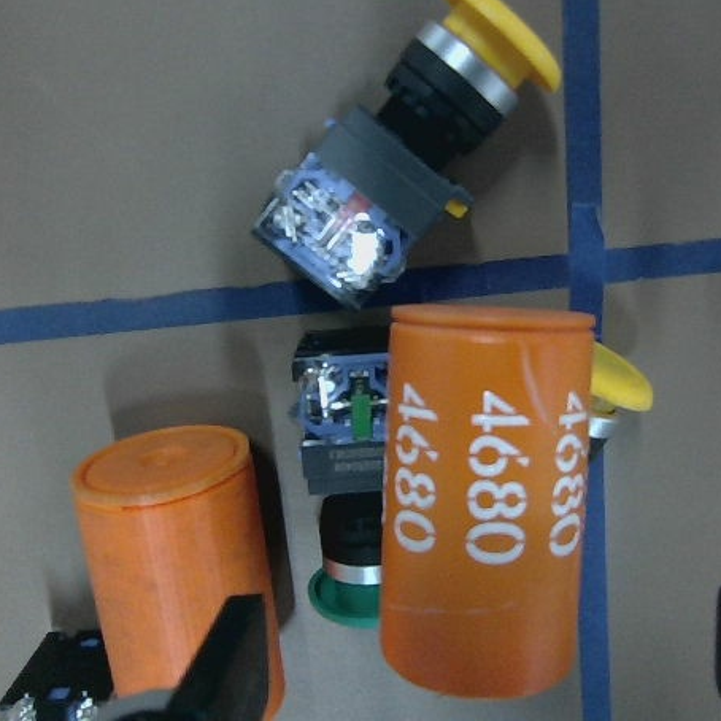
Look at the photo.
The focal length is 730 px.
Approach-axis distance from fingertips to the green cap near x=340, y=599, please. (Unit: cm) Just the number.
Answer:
4.1
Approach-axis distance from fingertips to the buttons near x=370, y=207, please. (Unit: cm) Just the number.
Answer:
2.5
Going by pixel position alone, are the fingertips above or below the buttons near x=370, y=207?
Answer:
below
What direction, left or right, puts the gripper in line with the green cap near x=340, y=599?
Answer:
left
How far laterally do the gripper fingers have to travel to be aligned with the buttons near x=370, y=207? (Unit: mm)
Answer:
left 26
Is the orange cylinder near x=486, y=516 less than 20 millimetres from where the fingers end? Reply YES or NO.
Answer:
NO
